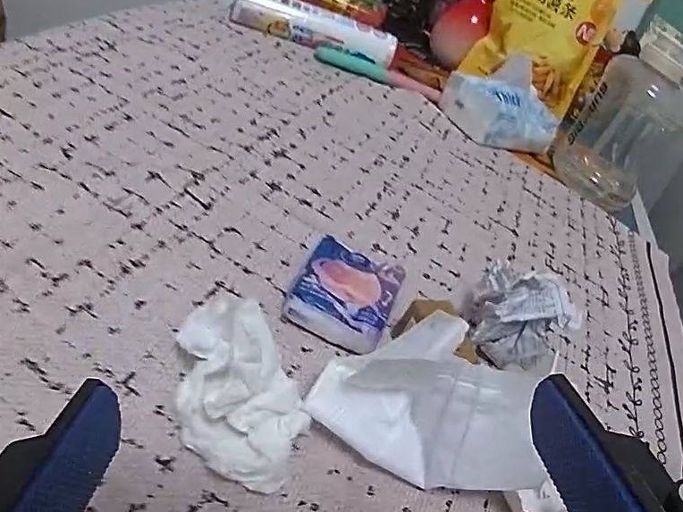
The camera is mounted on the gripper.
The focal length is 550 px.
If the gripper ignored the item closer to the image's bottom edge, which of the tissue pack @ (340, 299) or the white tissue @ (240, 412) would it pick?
the tissue pack

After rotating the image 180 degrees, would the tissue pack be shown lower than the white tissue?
yes

